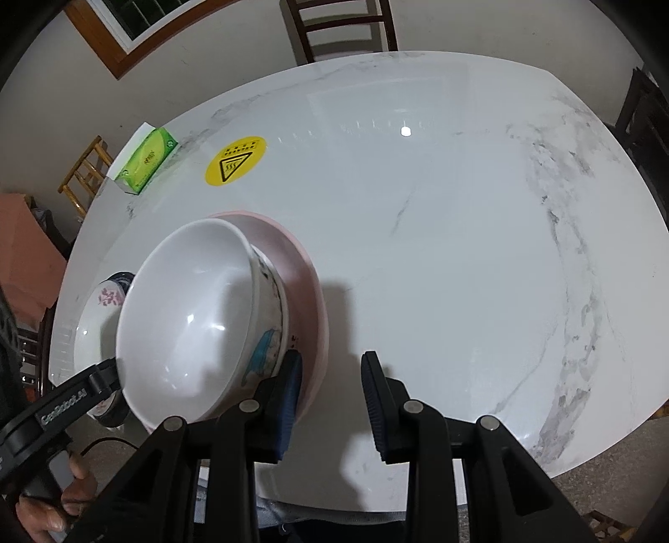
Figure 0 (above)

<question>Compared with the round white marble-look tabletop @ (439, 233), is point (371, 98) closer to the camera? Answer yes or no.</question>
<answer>No</answer>
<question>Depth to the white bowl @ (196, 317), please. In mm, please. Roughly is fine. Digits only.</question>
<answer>159</answer>
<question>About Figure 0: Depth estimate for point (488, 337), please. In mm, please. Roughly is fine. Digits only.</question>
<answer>160</answer>
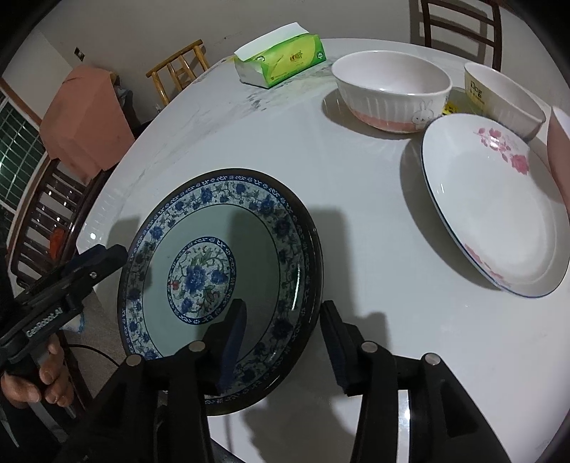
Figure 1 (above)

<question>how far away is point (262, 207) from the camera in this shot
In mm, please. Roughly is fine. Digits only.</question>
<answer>162</answer>
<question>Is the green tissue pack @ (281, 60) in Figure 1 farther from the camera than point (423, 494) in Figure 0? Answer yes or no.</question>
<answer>Yes</answer>
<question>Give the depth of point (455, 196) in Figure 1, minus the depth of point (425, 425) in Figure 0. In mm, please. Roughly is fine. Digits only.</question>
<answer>66</answer>
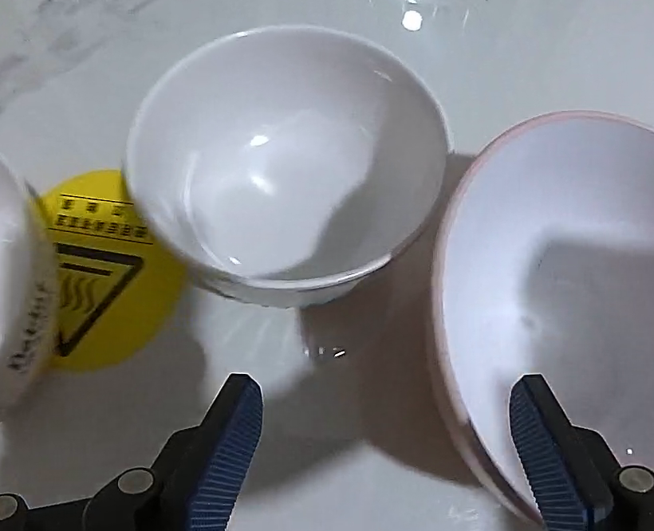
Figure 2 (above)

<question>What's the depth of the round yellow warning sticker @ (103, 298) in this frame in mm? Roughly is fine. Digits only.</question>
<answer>201</answer>
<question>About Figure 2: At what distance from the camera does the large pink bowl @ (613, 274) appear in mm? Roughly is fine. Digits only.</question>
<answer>192</answer>
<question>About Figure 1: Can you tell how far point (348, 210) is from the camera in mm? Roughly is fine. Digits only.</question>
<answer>160</answer>
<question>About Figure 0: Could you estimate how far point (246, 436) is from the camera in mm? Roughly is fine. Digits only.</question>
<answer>64</answer>
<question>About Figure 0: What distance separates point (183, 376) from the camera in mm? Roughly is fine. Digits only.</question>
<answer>145</answer>
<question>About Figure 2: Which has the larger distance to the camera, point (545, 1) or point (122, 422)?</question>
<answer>point (545, 1)</answer>
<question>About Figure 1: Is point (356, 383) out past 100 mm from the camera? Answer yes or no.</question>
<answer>No</answer>
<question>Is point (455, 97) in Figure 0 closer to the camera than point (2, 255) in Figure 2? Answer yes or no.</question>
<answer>No</answer>
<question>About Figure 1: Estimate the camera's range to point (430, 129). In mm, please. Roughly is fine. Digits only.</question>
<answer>128</answer>
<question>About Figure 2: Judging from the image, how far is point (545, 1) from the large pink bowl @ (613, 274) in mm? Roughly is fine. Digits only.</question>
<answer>236</answer>
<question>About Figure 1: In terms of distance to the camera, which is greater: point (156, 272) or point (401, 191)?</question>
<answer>point (156, 272)</answer>
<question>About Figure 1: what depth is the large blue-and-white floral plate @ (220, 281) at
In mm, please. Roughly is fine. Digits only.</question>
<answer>161</answer>
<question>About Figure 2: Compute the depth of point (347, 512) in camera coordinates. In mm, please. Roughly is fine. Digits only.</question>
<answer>172</answer>
